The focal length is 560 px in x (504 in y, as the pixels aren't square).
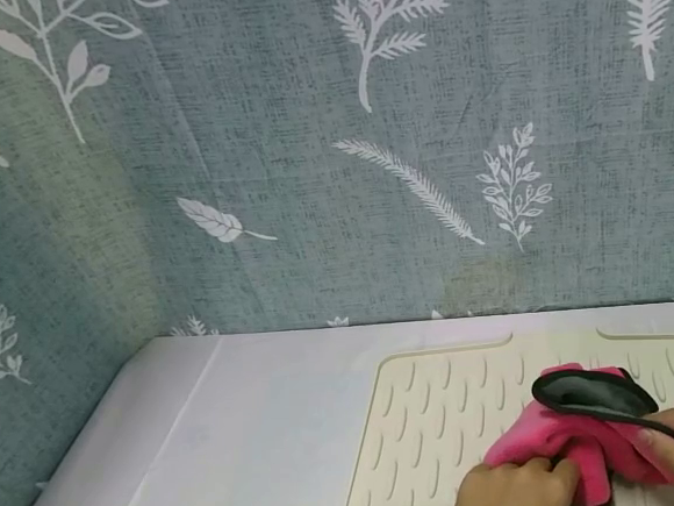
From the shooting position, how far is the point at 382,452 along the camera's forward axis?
0.55m

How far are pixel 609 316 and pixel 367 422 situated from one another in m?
0.30

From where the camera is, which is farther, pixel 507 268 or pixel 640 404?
pixel 507 268

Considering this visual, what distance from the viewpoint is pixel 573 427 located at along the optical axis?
408mm

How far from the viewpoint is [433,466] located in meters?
0.51

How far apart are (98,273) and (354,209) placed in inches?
11.85

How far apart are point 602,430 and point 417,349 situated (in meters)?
0.27

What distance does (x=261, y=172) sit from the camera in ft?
2.02

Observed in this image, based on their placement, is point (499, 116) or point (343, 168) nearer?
point (499, 116)

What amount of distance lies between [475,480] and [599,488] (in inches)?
4.38

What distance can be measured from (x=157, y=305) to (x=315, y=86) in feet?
1.27

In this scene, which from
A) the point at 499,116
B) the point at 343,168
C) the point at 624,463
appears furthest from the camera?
the point at 343,168

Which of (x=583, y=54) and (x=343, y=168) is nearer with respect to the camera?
(x=583, y=54)

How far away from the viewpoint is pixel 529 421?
17.30 inches

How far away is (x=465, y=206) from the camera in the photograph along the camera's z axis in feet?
1.93

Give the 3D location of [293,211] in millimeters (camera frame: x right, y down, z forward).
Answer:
(-42, -48, 634)

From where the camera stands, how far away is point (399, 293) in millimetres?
678

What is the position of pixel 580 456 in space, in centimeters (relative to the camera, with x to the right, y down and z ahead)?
(19.0, 18.2, 41.1)

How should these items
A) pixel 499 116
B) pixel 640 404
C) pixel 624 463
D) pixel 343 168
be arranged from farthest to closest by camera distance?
pixel 343 168 > pixel 499 116 > pixel 640 404 > pixel 624 463

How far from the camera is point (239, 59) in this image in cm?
55.9

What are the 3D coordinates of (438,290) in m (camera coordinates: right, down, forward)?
(0.117, 0.049, 0.659)

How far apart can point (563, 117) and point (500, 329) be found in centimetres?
26.9

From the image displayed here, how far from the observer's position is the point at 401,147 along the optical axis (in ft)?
1.86
